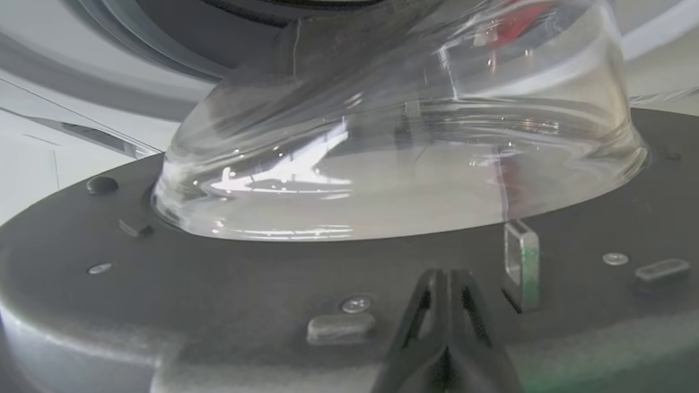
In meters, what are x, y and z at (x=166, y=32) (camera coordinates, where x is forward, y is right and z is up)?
(0.311, -0.109, 0.098)

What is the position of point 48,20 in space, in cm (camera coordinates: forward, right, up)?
(27.3, -15.5, 9.0)

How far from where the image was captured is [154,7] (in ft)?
0.987

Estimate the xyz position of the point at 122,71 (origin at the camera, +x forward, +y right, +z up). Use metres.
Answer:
(0.340, -0.149, 0.081)

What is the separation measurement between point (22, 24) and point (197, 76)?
104 mm

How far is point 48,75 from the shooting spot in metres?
0.325

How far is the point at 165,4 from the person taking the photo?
0.315 metres

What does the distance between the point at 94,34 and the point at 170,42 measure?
41 mm

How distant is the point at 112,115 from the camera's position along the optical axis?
1.269 ft

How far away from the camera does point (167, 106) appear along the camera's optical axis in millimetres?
390

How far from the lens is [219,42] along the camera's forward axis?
1.191 ft

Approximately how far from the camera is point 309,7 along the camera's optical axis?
419 millimetres

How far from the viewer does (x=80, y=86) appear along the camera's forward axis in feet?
1.131

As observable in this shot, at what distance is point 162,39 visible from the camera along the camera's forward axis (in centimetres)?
31.4
